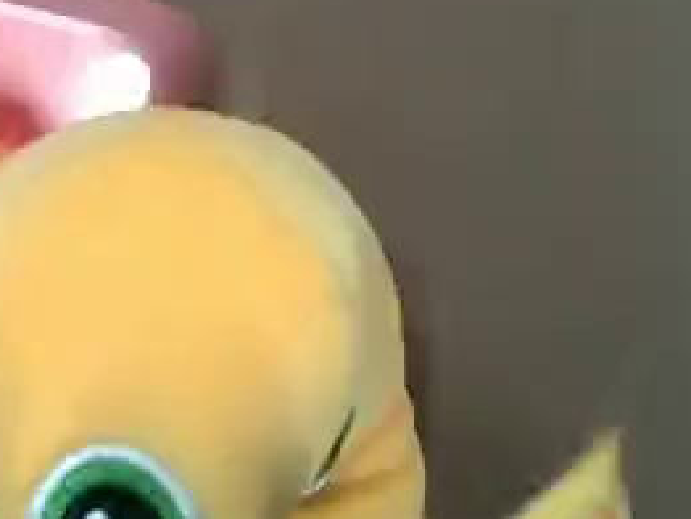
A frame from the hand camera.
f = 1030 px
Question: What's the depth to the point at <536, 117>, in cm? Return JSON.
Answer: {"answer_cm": 34.5}

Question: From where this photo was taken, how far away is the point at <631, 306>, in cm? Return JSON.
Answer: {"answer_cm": 36.5}

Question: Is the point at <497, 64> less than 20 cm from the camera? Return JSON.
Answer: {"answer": false}

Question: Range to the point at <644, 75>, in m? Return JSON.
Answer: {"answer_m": 0.338}

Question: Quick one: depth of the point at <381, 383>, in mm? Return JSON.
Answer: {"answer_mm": 165}

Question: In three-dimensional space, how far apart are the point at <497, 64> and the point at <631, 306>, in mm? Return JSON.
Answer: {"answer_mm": 97}

